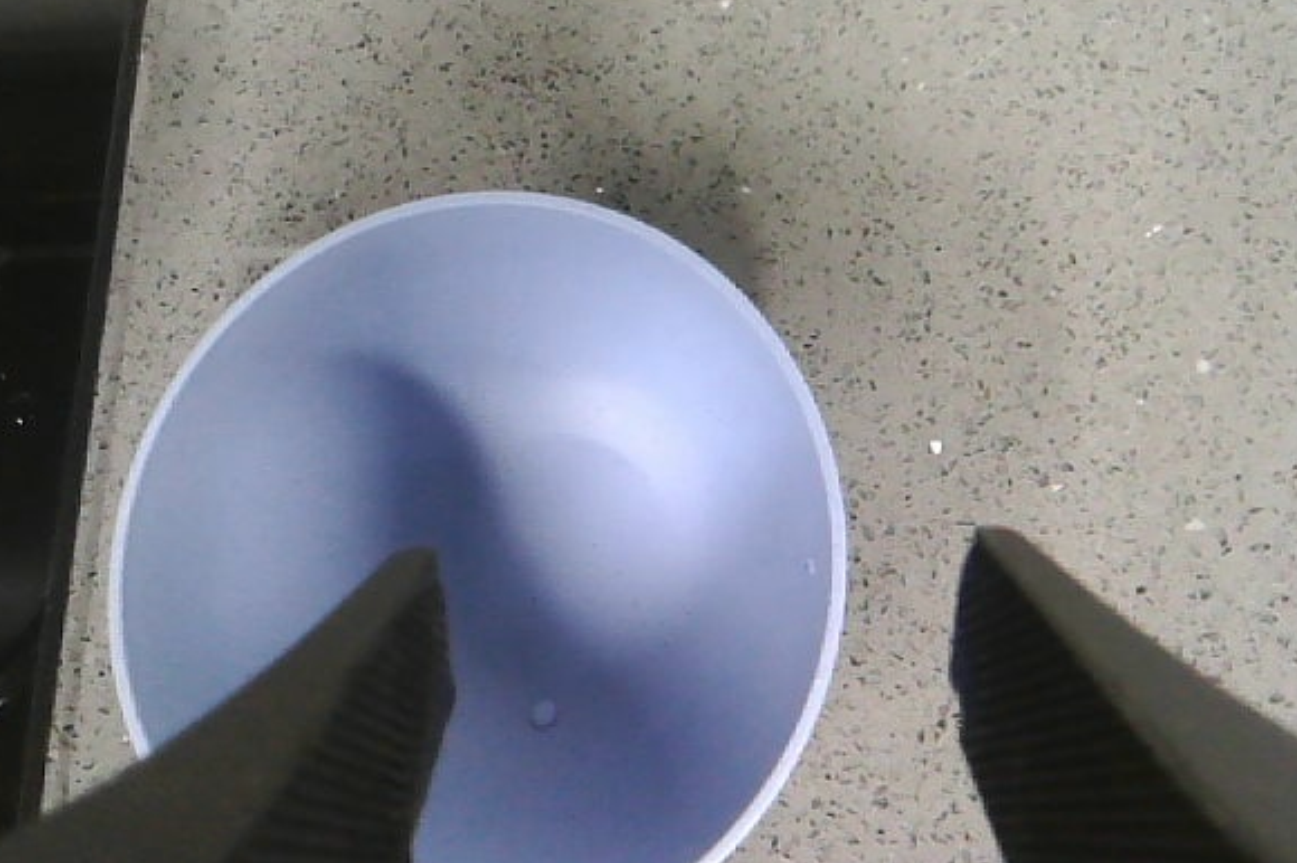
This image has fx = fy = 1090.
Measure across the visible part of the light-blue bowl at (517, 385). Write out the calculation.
Real span ~ 15.0 cm
Edges: (172, 382), (823, 692)
Apparent span = sqrt((823 - 172)**2 + (692 - 382)**2) = 721 px
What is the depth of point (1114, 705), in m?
0.080
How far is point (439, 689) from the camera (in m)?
0.107
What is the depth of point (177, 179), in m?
0.332
